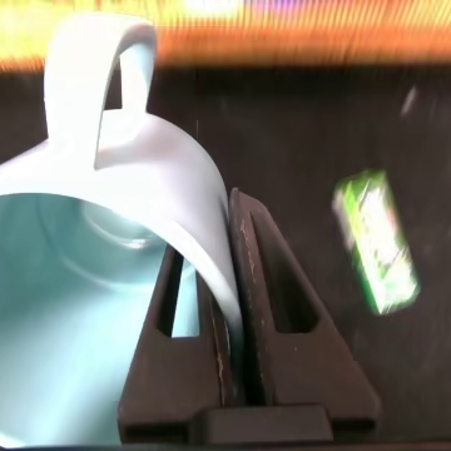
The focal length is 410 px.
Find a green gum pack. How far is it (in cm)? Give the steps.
Pixel: (363, 207)
Edge pixels: (354, 176), (398, 308)
Size in pixels = √((398 − 354)² + (308 − 176)²) = 139 px
Real size ≈ 8.7 cm
Depth = focal length × real size ÷ size in pixels = 410 × 8.7 ÷ 139 = 25.7 cm
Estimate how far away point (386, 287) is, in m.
0.249
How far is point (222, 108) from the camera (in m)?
0.252
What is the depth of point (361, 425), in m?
0.065
